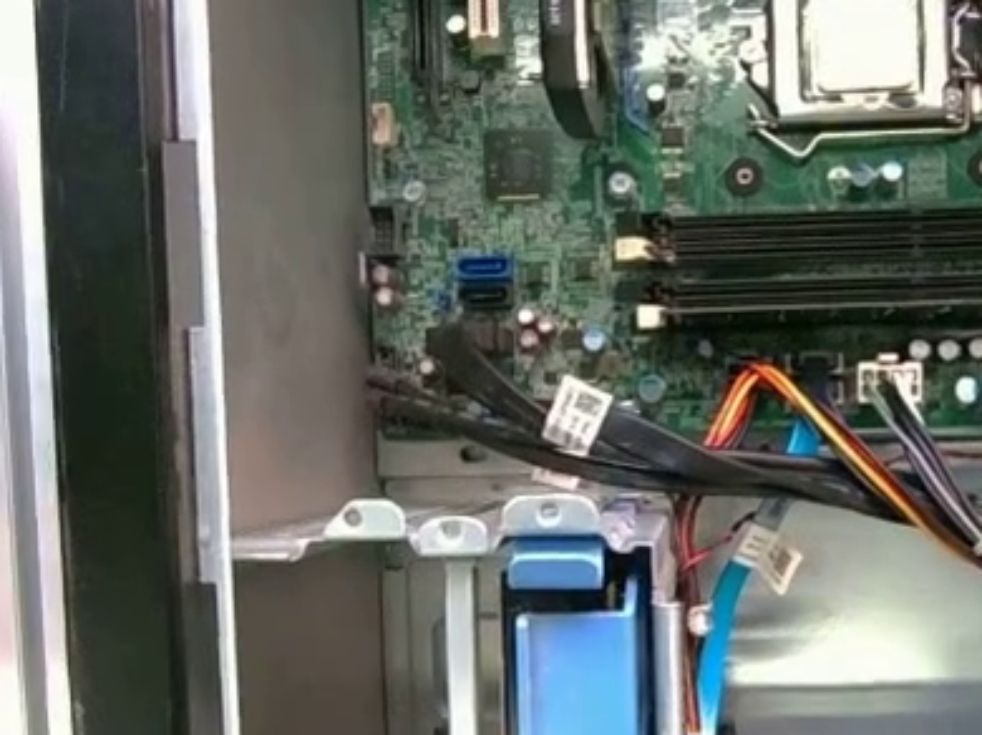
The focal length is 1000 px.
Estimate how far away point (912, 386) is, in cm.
29.0
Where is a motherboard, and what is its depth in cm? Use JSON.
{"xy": [703, 122], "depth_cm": 31.1}
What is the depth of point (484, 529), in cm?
17.9
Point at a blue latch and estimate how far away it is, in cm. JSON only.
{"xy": [580, 663], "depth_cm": 18.0}
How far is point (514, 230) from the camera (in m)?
0.315
